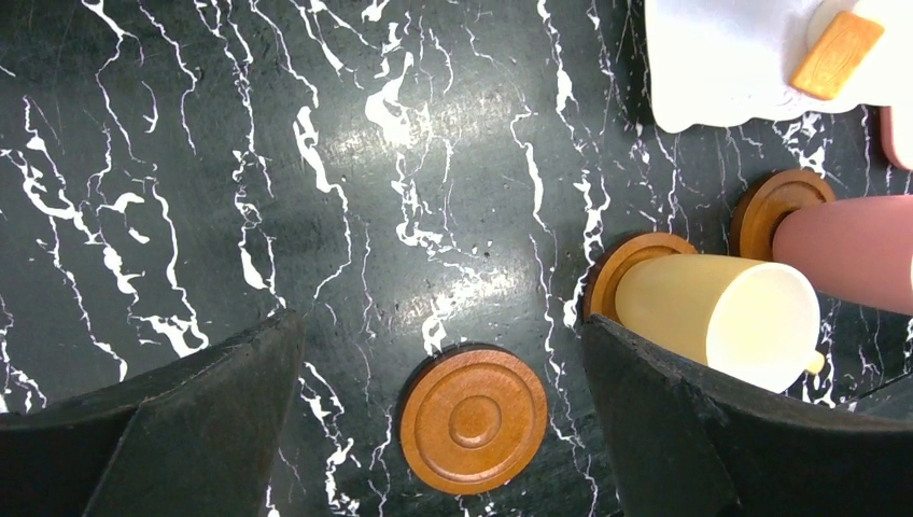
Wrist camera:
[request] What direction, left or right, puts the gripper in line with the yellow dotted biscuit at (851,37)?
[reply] right
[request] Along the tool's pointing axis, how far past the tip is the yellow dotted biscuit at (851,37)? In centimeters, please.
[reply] around 26.7 cm
